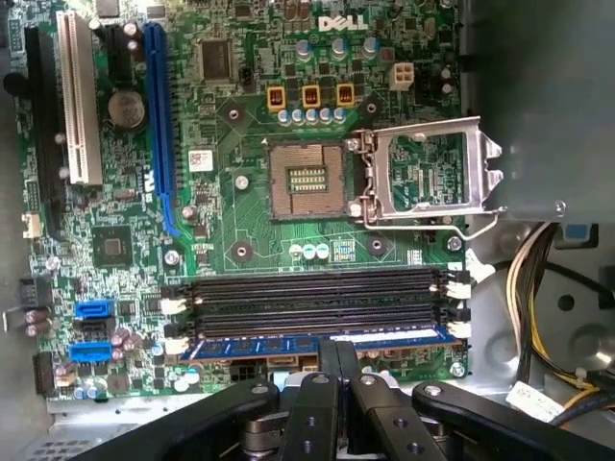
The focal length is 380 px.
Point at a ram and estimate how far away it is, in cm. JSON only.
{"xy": [260, 347], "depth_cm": 19.0}
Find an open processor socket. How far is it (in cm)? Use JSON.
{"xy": [307, 183], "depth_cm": 20.8}
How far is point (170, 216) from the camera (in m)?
0.195
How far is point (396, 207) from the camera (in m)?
0.209
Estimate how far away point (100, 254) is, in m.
0.210
